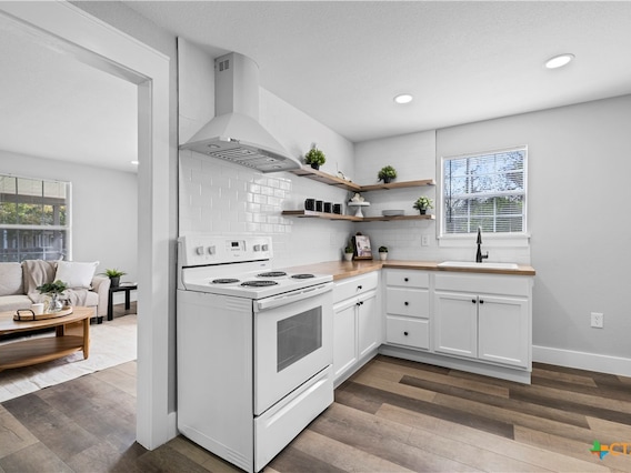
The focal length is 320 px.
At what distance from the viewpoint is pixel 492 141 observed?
328 centimetres

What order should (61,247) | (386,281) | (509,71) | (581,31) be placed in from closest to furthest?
(581,31) → (509,71) → (386,281) → (61,247)

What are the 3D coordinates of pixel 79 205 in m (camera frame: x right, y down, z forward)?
(-4.04, -0.53, 5.72)

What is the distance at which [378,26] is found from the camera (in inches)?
74.2

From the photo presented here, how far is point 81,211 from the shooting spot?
576 cm

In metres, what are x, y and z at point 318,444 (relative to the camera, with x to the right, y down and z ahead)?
(0.02, 1.20, 1.87)

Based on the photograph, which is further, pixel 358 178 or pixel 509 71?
pixel 358 178

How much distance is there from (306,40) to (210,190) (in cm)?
115

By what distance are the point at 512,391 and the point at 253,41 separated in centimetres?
315

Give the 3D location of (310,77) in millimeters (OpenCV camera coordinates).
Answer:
(-33, -1229, 2492)

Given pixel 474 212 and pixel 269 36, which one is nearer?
pixel 269 36

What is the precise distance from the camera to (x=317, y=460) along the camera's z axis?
1736 millimetres

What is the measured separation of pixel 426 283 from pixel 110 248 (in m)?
5.78

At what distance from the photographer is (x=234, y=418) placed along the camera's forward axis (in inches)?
67.5

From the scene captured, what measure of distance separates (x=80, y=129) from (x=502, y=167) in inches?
188

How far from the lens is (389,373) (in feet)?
9.32

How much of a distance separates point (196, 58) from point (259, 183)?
962 millimetres

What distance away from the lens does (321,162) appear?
316 centimetres

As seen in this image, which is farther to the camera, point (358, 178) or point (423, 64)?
point (358, 178)

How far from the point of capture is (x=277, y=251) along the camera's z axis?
2.87 m

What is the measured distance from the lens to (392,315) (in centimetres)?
317

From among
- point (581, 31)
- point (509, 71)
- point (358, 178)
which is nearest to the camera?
point (581, 31)

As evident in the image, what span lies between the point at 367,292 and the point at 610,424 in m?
1.83
